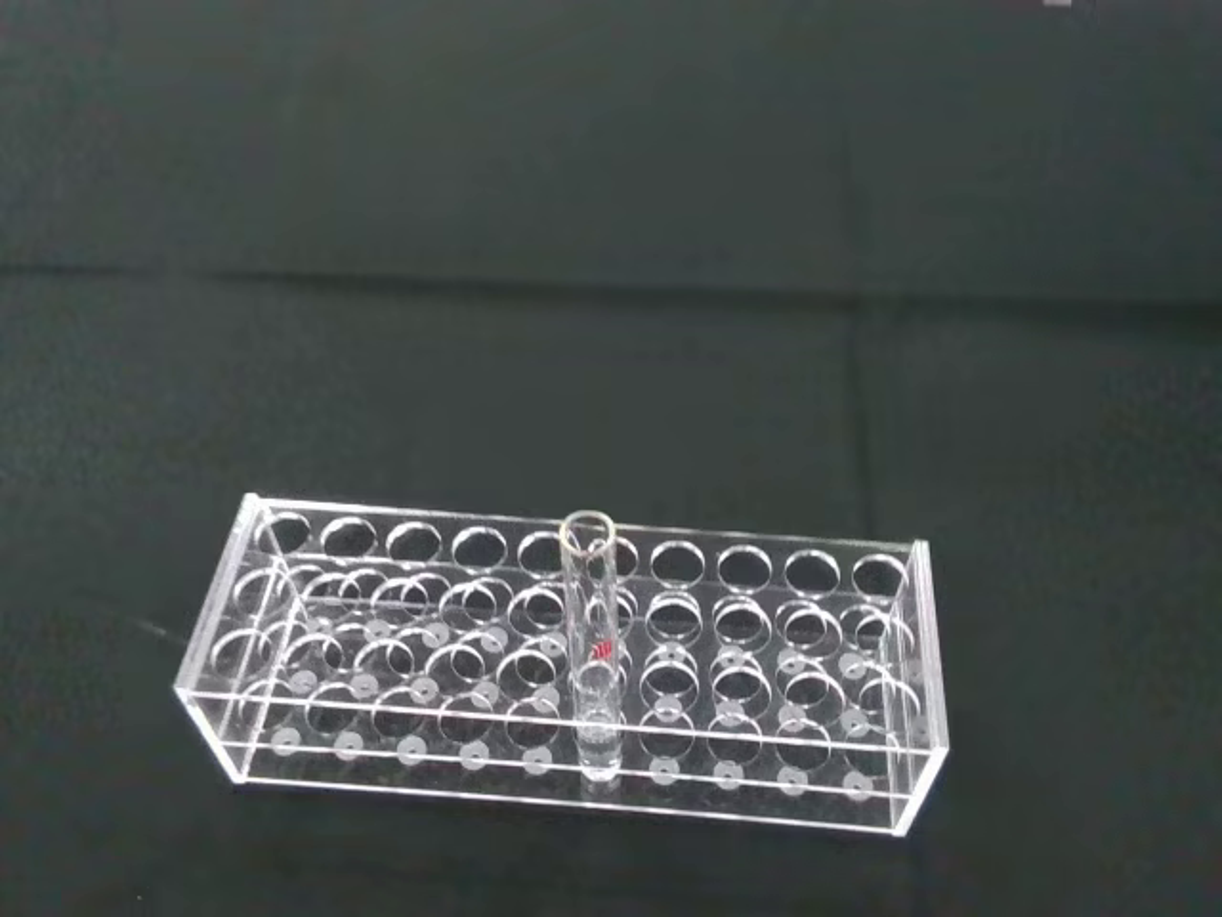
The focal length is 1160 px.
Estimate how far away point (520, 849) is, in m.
0.423
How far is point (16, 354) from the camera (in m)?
0.578
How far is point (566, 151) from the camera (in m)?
0.685
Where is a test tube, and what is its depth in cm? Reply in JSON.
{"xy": [587, 533], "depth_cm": 33.4}
